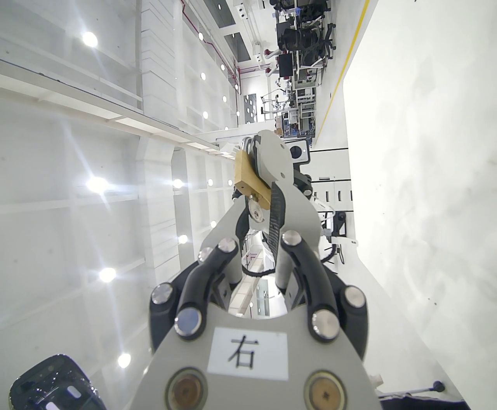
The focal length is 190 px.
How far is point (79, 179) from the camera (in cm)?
284.0
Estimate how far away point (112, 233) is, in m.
3.359
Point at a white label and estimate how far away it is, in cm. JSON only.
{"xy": [238, 352], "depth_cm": 6.0}
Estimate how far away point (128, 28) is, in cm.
372.7
